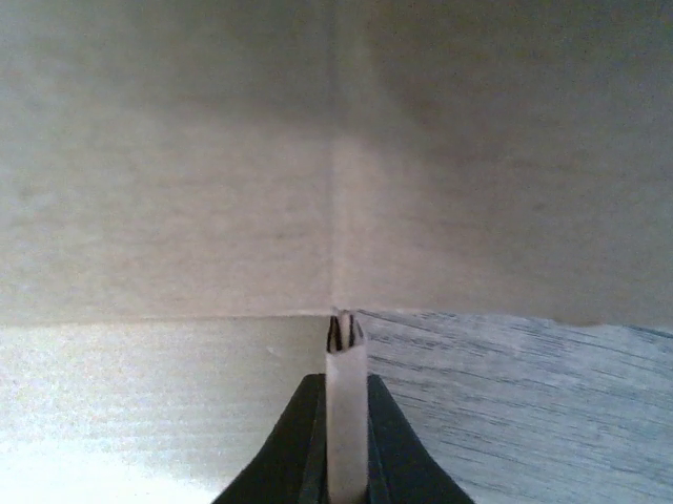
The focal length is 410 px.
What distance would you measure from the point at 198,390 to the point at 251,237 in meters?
0.04

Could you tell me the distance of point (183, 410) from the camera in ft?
0.36

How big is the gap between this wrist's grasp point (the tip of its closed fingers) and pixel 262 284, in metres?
0.04

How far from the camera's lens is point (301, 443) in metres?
0.06

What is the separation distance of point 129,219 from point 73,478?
0.07m

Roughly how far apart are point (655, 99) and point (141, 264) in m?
0.15

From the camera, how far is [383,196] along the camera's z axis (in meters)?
0.11

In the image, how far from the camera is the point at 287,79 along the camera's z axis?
113 mm

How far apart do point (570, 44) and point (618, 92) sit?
0.02 m

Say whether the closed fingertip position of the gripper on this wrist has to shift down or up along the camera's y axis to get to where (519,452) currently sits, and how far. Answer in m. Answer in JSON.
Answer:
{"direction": "down", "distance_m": 0.022}

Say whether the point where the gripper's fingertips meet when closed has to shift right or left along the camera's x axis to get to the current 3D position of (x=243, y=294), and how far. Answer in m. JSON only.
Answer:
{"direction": "left", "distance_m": 0.026}

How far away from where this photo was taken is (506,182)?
114mm

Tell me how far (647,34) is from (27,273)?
0.18m

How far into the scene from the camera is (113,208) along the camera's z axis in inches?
4.36

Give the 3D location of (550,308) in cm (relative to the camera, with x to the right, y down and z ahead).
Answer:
(6.1, 1.6, 11.5)

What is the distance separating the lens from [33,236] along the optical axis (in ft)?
0.36

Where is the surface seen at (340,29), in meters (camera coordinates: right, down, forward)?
(0.002, -0.062, 0.113)

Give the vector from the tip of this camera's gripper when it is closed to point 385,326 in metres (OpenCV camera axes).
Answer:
(0.013, -0.014, 0.019)

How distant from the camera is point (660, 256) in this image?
0.12m

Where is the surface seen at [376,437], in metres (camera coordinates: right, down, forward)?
(0.007, 0.030, 0.066)

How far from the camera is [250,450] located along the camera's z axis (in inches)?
4.38

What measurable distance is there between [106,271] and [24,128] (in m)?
0.04
